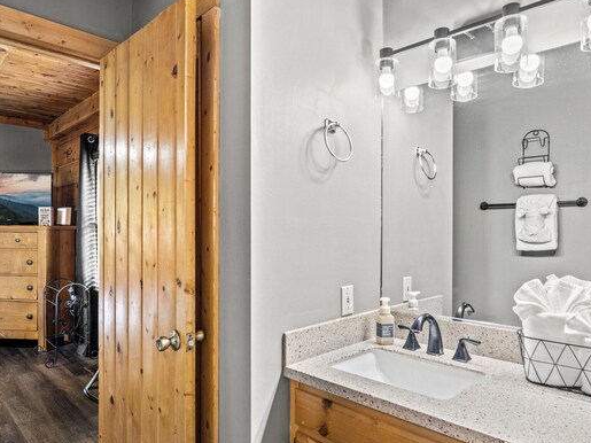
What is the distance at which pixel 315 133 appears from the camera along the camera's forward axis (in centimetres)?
168

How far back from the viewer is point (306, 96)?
5.45ft

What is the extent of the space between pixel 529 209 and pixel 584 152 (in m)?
0.24

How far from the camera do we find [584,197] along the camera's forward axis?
1388 millimetres

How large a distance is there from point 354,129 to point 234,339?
3.19 feet

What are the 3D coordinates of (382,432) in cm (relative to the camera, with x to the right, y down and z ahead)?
(25, 60, 123)

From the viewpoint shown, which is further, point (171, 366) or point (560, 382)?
point (171, 366)

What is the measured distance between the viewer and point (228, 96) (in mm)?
1547

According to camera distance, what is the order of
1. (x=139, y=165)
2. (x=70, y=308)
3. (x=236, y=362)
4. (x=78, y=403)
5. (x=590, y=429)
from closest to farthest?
(x=590, y=429) < (x=236, y=362) < (x=139, y=165) < (x=78, y=403) < (x=70, y=308)

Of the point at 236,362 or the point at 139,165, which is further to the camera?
the point at 139,165

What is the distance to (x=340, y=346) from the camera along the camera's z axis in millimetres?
1720

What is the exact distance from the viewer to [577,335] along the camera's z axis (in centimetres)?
121

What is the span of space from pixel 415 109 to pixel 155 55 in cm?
108

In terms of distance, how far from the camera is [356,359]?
163 centimetres

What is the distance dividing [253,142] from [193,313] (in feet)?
2.01

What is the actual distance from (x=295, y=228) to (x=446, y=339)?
2.43 feet

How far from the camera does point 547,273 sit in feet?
4.82

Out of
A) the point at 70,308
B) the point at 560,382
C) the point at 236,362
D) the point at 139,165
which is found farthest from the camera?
the point at 70,308

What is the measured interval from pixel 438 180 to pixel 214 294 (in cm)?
102

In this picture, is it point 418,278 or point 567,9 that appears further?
point 418,278

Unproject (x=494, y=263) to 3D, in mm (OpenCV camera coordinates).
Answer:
(744, 157, 1623)

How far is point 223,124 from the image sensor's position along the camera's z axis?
1.57 metres

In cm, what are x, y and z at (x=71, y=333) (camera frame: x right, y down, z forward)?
(-259, 130, 516)
